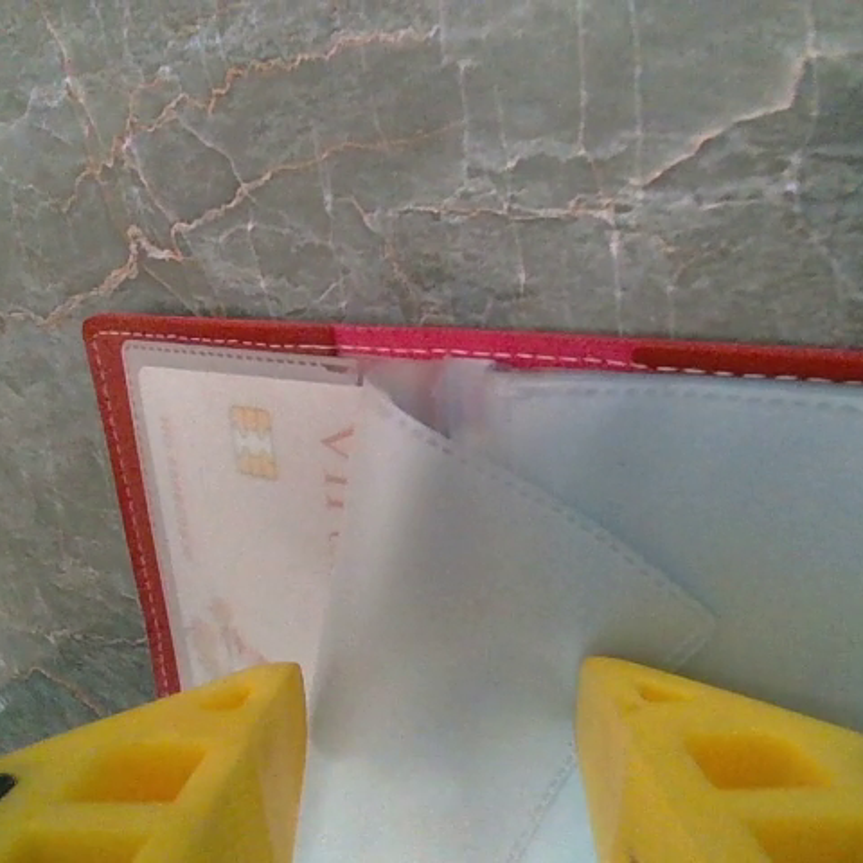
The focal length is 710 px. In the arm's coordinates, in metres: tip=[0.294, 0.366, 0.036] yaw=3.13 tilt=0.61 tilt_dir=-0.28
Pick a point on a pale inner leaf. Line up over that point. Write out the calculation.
Pale inner leaf: at (484, 667)
Going straight down, the gripper lands at: (457, 671)
Gap right in the picture ~ 0.003 m
Gap up in the picture ~ 0.001 m
Picture right, in the arm's axes = (cos(yaw), sin(yaw)) = (cos(3.13), sin(3.13)) = (-1.000, 0.012)
Picture up, in the arm's axes = (-sin(yaw), cos(yaw)) = (-0.012, -1.000)
Move = gap right * picture right + gap up * picture up = 0.003 * (-1.000, 0.012) + 0.001 * (-0.012, -1.000) = (-0.003, -0.001) m
Goal = tip + move = (0.294, 0.366) + (-0.003, -0.001) = (0.291, 0.365) m
Length of the move = sqrt((-0.003)**2 + (-0.001)**2) = 0.003 m
Lined up before moving (within 0.02 m)? 0.003 < 0.02, so yes
